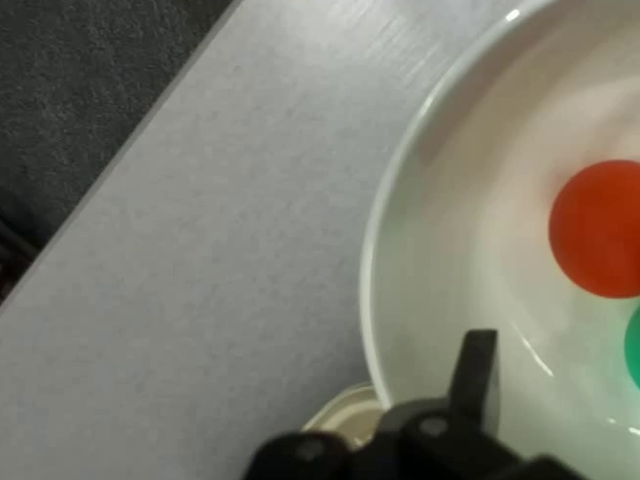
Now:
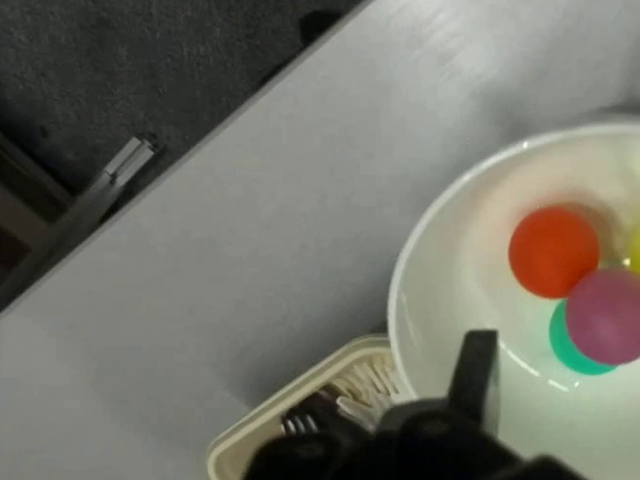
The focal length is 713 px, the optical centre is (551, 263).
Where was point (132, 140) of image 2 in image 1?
hidden
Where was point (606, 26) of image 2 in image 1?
out of view
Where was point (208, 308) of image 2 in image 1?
[164, 382]
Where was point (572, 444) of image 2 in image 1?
out of view
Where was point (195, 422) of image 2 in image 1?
out of view
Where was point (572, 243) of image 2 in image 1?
out of view
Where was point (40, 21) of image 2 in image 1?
[79, 141]
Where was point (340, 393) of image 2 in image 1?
hidden
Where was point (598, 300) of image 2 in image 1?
out of view
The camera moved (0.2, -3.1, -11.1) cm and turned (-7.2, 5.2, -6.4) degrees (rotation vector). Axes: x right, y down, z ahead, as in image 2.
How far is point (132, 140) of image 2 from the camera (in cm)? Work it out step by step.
Same point in image 1: hidden, so can't triangulate
Estimated depth ≈ 117.4 cm
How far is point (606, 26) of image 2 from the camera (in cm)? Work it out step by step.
Same point in image 1: out of view, so can't triangulate
Estimated depth ≈ 29.7 cm
